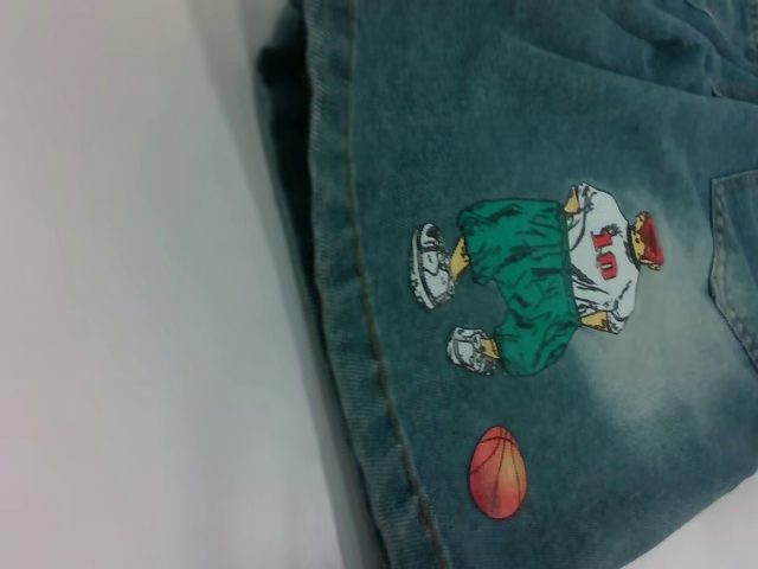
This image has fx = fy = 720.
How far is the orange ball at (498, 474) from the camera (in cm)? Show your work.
Real span ~ 2.7 cm
Edges: (498, 427), (498, 519)
Span in pixels = 519 - 427 = 92 px
Depth = focal length * real span / span in pixels = 720 * 2.7 / 92 = 21.1 cm
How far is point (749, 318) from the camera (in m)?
0.361
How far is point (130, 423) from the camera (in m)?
0.144
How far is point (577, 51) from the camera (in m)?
0.279
